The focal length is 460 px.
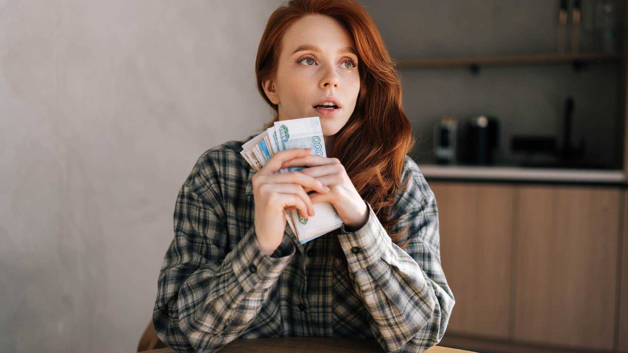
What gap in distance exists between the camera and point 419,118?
11.7 feet

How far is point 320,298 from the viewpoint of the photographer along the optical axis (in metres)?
1.17

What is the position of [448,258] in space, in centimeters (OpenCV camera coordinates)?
(83, 51, 286)

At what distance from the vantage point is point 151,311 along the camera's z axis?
6.72 feet

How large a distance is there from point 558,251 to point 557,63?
4.31 ft

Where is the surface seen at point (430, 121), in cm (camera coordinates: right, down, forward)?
(88, -42, 352)

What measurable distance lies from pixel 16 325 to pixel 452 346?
2.38m

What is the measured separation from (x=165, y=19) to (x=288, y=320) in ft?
4.84

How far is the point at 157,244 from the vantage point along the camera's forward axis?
2.09 meters

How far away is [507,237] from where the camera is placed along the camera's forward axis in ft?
8.91

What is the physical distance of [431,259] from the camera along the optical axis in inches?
42.5

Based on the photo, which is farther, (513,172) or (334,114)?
(513,172)

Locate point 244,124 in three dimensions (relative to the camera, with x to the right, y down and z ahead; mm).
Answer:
(-429, -326, 2877)

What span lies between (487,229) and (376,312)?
203cm

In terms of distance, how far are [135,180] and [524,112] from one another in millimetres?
2624

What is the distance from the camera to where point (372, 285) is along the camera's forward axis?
926 millimetres

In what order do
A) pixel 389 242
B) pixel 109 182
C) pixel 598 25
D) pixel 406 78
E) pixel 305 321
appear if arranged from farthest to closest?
pixel 406 78, pixel 598 25, pixel 109 182, pixel 305 321, pixel 389 242

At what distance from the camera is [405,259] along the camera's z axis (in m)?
0.97

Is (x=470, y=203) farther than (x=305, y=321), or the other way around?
(x=470, y=203)

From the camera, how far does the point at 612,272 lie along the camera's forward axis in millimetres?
2521

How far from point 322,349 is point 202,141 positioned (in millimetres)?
1655

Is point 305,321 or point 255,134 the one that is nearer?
point 305,321

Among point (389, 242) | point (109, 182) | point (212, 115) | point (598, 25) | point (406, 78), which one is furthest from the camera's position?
point (406, 78)
